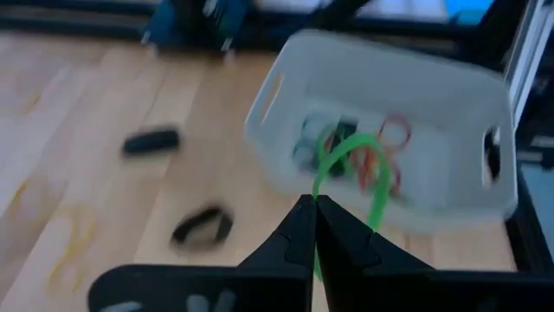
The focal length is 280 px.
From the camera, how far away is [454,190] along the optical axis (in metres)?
0.26

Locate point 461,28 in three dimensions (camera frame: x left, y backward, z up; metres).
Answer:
(-0.235, -0.357, 0.168)

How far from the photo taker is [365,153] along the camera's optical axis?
289mm

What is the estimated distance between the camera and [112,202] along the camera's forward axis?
0.27 meters

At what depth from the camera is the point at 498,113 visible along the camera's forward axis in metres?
0.23

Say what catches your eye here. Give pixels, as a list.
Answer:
- green rubber band (351, 160)

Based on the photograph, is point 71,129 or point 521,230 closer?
point 521,230

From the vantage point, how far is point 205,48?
13.81 inches

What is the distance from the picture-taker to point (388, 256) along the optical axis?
0.199 feet

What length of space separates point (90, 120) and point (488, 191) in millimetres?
397

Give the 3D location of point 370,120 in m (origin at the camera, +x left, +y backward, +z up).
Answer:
(-0.101, -0.312, 0.042)

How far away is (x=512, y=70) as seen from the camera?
27.9 centimetres

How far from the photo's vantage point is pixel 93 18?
39.6 cm

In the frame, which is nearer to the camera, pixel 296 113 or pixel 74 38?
pixel 296 113

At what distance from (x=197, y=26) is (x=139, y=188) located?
0.692ft

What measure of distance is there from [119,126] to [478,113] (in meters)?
0.37

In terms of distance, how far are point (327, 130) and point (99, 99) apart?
275 mm

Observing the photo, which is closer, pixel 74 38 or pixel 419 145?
pixel 419 145
